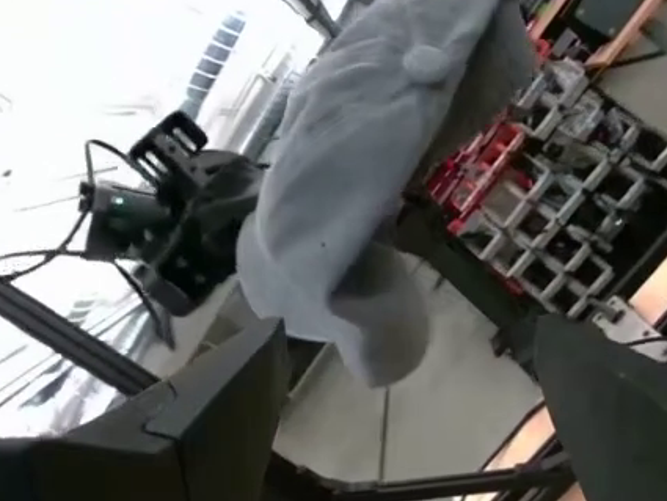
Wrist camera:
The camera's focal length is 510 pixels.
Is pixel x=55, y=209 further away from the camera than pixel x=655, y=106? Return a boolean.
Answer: True
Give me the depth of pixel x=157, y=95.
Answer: 4.5 m
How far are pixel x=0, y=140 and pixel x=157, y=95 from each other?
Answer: 1.5 m
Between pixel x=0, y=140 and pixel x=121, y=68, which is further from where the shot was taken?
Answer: Pixel x=121, y=68
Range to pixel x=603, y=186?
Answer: 2.1 m
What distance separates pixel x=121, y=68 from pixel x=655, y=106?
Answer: 3.8 m
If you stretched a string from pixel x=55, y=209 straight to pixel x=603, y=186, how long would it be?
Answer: 3.9 m
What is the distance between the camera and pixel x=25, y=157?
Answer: 3.6 m
